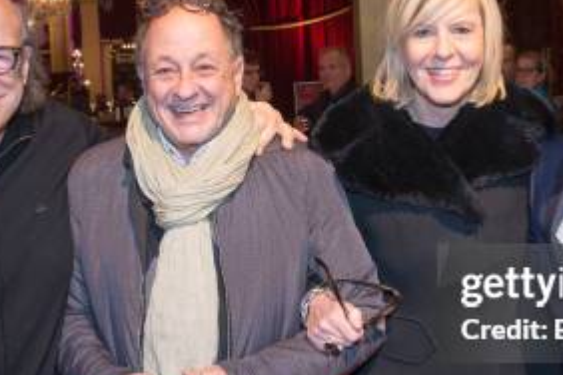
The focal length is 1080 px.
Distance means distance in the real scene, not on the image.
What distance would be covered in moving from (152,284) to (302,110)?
265 inches

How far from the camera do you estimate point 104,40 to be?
13245mm

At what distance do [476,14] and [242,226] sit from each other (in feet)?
2.18

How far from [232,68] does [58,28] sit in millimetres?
11549

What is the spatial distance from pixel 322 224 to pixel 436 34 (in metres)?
0.48

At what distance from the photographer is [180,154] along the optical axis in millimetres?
2036

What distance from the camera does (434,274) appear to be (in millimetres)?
2125

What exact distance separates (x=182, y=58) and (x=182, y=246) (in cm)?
34

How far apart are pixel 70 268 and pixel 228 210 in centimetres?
31

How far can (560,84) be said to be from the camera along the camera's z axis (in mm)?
12268

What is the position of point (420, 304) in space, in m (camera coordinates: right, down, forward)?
(0.27, 0.23, 2.11)

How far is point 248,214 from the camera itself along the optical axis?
6.50 feet

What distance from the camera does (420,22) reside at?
7.15 feet

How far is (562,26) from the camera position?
12.3 metres

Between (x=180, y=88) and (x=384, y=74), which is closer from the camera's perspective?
(x=180, y=88)

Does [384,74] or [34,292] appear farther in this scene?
[384,74]

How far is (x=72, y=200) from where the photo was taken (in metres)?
2.03

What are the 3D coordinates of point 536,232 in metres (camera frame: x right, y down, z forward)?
(0.48, 0.09, 2.03)

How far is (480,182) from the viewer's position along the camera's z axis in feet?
6.94

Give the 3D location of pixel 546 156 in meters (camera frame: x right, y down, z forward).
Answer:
(0.52, -0.06, 2.12)
